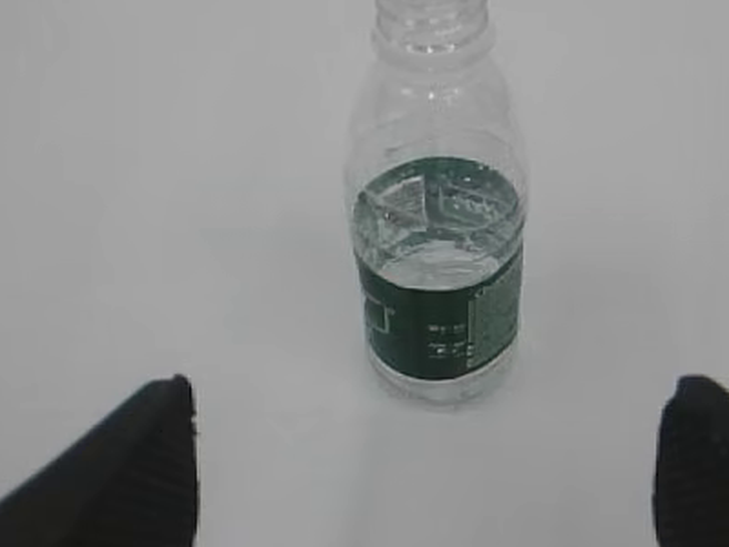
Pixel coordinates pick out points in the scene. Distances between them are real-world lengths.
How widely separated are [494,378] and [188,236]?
0.158 m

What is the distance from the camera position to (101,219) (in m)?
0.420

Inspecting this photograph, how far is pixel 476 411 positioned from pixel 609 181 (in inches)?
5.41

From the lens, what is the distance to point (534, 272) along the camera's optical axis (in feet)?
1.262

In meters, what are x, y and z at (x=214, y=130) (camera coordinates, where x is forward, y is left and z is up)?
(0.450, 0.075, 0.072)

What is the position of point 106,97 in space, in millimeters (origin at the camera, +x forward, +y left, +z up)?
(470, 133, 91)

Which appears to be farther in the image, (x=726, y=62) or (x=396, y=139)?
(x=726, y=62)

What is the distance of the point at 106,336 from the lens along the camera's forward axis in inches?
14.99

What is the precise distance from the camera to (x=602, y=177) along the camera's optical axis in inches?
16.35

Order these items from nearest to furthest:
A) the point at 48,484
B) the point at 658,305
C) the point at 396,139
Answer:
1. the point at 48,484
2. the point at 396,139
3. the point at 658,305

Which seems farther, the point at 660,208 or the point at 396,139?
the point at 660,208

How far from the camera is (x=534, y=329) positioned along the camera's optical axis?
1.207 ft

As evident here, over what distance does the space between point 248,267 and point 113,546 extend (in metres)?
0.302

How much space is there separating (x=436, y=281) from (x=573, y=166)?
16.6 cm

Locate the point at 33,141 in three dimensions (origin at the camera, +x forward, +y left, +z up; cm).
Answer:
(45.4, 16.3, 6.6)

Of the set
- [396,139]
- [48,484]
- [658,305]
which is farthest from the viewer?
[658,305]

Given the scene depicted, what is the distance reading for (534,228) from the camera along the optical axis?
399 mm

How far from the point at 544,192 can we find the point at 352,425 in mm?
146

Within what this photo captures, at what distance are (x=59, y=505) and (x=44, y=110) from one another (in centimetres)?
41.1

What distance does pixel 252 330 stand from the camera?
1.238ft

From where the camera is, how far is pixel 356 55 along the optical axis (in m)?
0.478

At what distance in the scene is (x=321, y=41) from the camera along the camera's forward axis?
0.486m

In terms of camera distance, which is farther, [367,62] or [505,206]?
[367,62]
